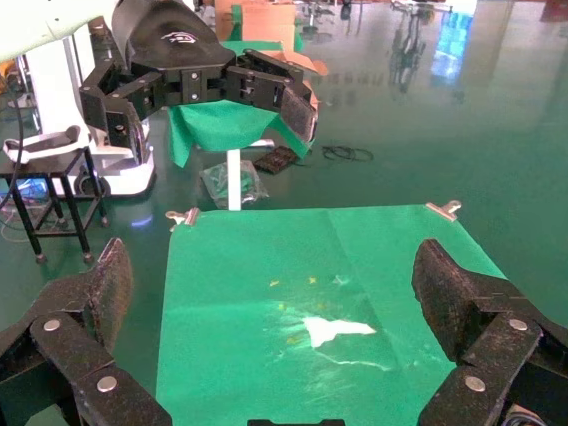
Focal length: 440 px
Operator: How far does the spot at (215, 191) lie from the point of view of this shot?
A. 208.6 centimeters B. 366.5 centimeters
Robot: A. 208.6 centimeters
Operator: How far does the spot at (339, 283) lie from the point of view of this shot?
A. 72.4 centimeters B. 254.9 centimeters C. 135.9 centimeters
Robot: A. 72.4 centimeters
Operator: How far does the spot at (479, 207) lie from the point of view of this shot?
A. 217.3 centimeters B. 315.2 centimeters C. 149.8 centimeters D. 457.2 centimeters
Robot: A. 217.3 centimeters
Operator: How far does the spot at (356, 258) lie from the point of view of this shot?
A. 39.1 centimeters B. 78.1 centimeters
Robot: B. 78.1 centimeters
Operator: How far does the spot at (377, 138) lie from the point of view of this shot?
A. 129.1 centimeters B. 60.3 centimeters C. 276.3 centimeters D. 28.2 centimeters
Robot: C. 276.3 centimeters
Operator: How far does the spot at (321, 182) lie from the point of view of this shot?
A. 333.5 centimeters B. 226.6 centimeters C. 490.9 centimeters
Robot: B. 226.6 centimeters
